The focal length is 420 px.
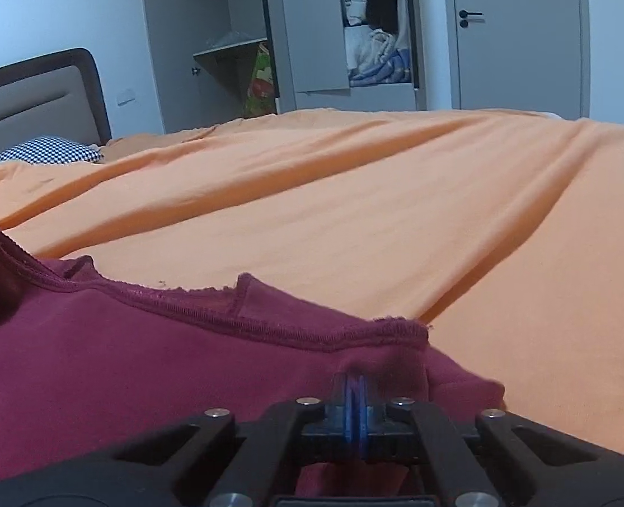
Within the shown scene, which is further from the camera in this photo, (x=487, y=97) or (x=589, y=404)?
(x=487, y=97)

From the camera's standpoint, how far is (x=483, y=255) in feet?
0.95

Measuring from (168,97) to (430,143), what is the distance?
110.46 inches

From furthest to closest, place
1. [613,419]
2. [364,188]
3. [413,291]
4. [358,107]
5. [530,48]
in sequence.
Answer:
[358,107], [530,48], [364,188], [413,291], [613,419]

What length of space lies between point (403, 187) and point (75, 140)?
2.03 m

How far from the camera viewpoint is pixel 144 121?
267.0 cm

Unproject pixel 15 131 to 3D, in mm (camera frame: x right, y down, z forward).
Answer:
(-1397, -588, 1546)

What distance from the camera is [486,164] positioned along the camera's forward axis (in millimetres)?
448

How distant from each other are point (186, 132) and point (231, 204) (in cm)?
147.6

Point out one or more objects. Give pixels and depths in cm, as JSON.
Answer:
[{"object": "orange bedspread", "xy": [461, 233], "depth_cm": 32.1}]

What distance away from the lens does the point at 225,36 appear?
3.26 meters

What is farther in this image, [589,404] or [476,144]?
[476,144]

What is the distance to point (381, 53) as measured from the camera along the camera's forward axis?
8.301 feet

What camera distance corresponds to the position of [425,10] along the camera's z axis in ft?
7.53

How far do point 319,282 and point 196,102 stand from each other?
3.22 meters

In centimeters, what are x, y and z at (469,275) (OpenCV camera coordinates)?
(10.6, 1.4, 27.1)

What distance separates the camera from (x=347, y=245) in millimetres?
335

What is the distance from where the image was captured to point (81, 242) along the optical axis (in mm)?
409
